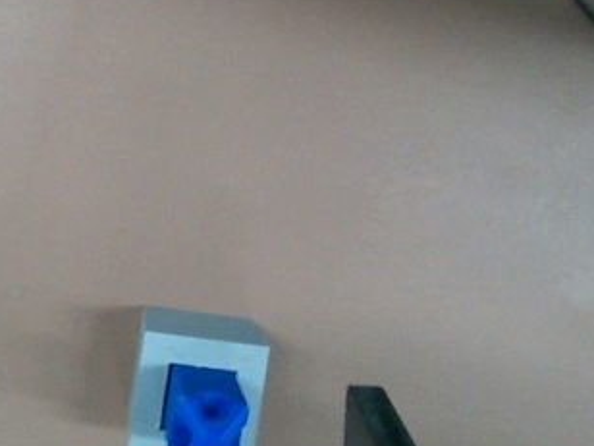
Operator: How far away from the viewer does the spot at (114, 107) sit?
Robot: ~57.9cm
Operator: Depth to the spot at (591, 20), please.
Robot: ~66.6cm
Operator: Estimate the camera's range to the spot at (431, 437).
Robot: ~67.1cm
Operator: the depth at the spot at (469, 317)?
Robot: ~66.8cm
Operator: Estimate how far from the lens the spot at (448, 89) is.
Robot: ~64.3cm
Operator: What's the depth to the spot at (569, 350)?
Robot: ~69.2cm
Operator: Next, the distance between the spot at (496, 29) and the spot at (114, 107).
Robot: ~33.0cm
